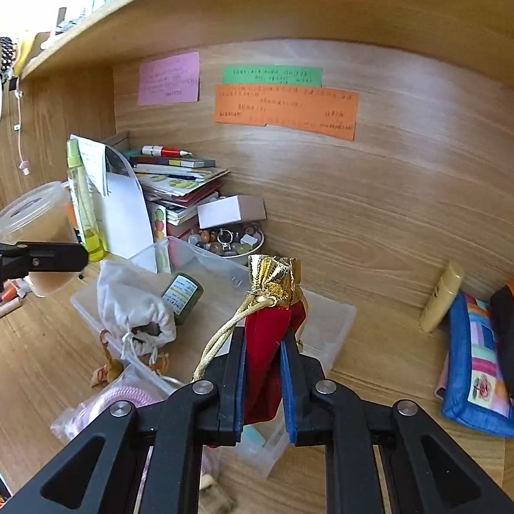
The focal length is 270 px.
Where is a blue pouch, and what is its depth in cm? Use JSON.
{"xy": [474, 363], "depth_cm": 19.8}
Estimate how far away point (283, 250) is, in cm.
42.4
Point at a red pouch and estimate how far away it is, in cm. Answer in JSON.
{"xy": [264, 354], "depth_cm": 9.9}
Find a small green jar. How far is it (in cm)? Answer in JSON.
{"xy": [181, 297], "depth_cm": 29.6}
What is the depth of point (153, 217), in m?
0.36
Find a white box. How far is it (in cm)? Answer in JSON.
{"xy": [229, 210], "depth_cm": 34.6}
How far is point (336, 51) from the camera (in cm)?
23.0
